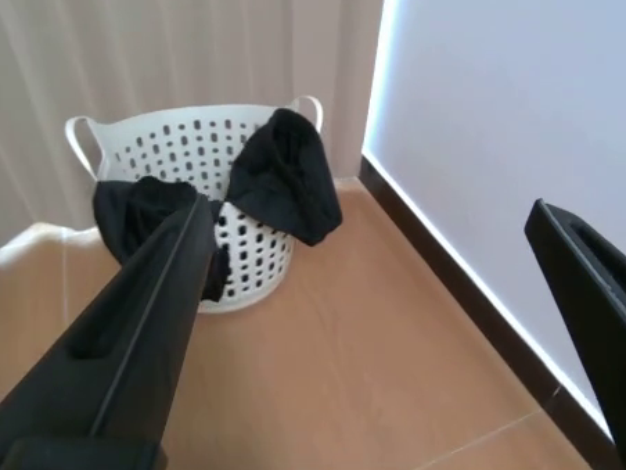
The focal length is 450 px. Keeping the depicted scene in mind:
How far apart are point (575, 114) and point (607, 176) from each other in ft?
0.353

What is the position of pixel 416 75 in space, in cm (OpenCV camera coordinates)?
(23.7, -36.6, 102.6)

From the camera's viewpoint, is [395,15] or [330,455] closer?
[330,455]

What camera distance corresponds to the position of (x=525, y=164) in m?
0.785

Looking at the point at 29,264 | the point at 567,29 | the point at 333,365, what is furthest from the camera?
the point at 29,264

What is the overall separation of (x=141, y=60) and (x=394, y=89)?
58.2cm

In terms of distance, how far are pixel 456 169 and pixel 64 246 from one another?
0.964 meters

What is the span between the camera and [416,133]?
42.42 inches

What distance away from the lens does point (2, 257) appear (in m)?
1.101

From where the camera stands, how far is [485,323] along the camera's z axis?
97.7 cm

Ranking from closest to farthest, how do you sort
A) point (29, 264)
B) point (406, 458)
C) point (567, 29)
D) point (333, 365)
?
point (567, 29), point (406, 458), point (333, 365), point (29, 264)

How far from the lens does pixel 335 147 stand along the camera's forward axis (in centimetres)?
129.1

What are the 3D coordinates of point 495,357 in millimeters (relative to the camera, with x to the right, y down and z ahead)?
(392, 263, 948)

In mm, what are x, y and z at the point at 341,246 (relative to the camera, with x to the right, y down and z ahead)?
(74, 29, 1190)

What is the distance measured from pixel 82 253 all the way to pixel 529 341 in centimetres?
104.6

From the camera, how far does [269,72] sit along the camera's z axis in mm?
1078

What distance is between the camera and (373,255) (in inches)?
45.96

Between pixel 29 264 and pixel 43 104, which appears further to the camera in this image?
pixel 29 264

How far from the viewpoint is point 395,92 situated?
3.673 ft

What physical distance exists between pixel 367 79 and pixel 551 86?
55.5 centimetres

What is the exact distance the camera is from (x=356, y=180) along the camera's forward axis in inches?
54.47

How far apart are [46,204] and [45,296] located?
224 mm

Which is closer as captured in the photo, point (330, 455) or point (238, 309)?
point (330, 455)
